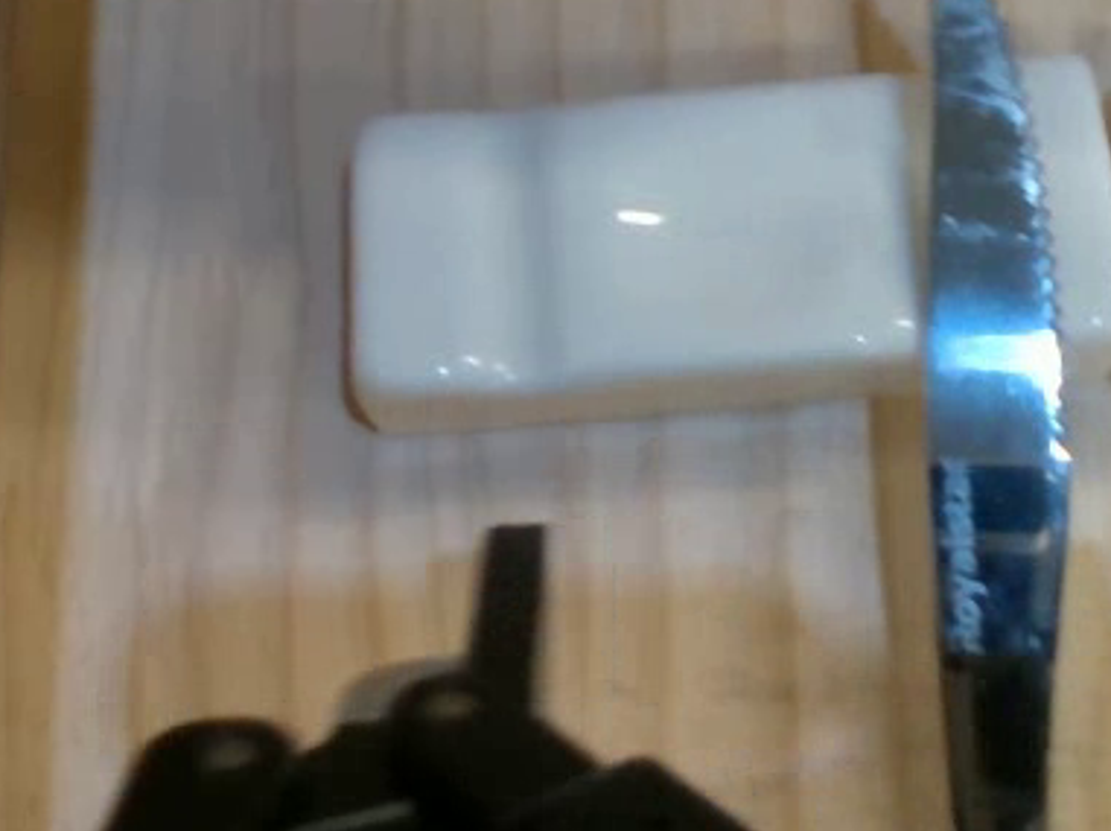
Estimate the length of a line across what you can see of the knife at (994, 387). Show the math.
Physical size ≈ 1.6 cm
Edge pixels: (929, 391), (1060, 385)
Size in pixels = √((1060 - 929)² + (391 - 385)²) = 131 px
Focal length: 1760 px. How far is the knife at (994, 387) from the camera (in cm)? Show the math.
Depth = focal length · physical size / size in pixels = 1760 · 1.6 / 131 = 21.5 cm
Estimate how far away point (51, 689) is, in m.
0.251
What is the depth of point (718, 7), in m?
0.265
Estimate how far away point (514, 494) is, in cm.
25.3
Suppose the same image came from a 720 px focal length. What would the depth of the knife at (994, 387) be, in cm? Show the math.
Depth = focal length · physical size / size in pixels = 720 · 1.6 / 131 = 8.8 cm
